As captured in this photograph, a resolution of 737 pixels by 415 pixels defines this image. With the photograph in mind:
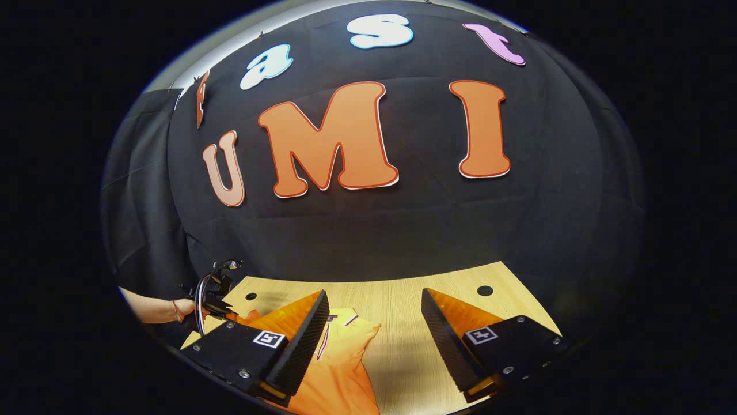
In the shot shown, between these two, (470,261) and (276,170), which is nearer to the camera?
(276,170)

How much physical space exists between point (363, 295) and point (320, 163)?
46.0cm

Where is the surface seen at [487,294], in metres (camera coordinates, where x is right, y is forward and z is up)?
(0.345, 0.409, -0.274)

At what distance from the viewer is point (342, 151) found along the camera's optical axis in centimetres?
42.4

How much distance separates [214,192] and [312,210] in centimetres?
45.3

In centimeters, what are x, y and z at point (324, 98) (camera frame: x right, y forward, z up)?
(-11.6, 38.0, 33.0)

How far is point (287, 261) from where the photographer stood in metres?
0.60

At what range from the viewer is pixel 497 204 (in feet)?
1.46

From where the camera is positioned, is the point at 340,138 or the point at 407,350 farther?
the point at 340,138

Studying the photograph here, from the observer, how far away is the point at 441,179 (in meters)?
0.43

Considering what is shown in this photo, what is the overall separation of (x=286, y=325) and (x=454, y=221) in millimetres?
491

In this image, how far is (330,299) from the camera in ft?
1.71

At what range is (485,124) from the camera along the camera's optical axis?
0.35 m

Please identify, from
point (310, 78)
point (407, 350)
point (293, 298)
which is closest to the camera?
point (407, 350)

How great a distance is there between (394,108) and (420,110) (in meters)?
0.06

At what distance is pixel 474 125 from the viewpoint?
36.1 centimetres

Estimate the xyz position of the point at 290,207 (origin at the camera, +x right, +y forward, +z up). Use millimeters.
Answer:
(-235, 512, 17)

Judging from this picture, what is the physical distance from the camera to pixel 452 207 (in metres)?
0.46

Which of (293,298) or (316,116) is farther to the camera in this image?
(293,298)

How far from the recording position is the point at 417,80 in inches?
13.31

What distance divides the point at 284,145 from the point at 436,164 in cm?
40.5

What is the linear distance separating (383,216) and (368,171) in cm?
14.1

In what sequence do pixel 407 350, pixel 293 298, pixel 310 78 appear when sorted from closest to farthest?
1. pixel 407 350
2. pixel 310 78
3. pixel 293 298
